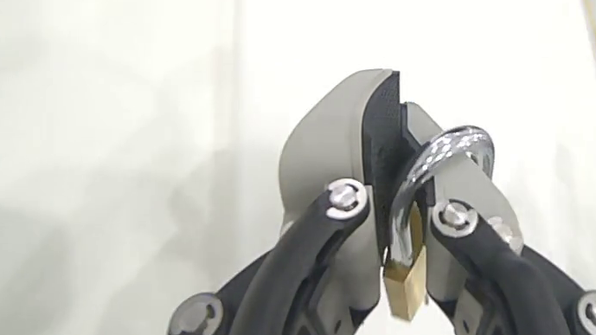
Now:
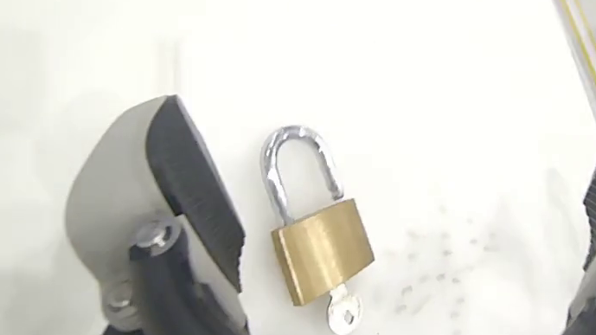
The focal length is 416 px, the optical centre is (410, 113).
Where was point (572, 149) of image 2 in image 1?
[582, 132]
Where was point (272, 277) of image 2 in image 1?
hidden
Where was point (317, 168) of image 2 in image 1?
hidden
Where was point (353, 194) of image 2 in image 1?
hidden
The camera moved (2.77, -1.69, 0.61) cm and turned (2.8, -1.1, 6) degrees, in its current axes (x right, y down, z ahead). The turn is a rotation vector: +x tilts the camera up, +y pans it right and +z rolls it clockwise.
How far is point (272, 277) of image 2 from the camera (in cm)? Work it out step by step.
In image 1: hidden, so can't triangulate
Depth ≈ 17.3 cm
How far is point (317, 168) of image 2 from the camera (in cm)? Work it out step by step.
In image 1: hidden, so can't triangulate
Depth ≈ 20.6 cm
